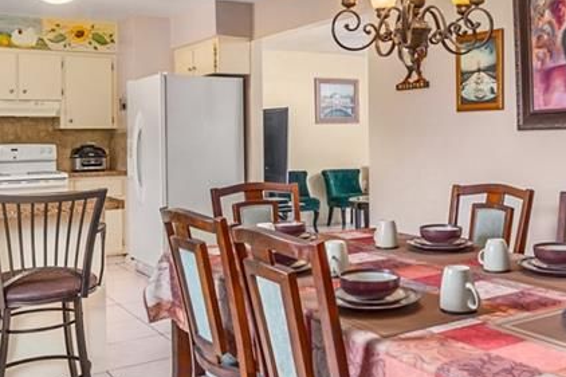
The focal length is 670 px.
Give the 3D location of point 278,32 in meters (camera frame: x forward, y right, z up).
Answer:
(5.21, -0.02, 1.23)

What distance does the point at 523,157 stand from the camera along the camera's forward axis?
127 inches

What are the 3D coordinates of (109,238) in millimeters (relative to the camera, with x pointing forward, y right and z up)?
(6566, -1612, -449)

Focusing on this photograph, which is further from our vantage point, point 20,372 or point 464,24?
point 20,372

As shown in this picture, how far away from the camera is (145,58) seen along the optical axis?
642 centimetres

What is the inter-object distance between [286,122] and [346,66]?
1.58m

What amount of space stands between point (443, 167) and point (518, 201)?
537 mm

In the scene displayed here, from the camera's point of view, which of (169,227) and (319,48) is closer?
(169,227)

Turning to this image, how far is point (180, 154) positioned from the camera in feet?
17.9

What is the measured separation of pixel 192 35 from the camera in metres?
5.97

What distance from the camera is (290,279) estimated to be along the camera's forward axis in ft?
5.03

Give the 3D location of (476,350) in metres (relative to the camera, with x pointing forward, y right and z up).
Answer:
(1.44, 0.42, -0.35)

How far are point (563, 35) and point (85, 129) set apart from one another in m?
5.00

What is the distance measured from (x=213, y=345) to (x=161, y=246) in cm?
335

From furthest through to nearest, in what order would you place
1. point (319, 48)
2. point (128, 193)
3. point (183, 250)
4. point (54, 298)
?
1. point (319, 48)
2. point (128, 193)
3. point (54, 298)
4. point (183, 250)

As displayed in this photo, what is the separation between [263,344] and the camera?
69.9 inches

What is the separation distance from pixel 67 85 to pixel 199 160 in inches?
71.4

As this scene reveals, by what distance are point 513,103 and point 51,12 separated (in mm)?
4563

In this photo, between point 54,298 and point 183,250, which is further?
point 54,298

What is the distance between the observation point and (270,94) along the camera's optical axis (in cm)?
801

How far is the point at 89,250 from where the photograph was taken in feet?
10.0

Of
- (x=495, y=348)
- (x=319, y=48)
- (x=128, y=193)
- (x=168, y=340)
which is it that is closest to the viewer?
(x=495, y=348)

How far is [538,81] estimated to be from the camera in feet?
10.1
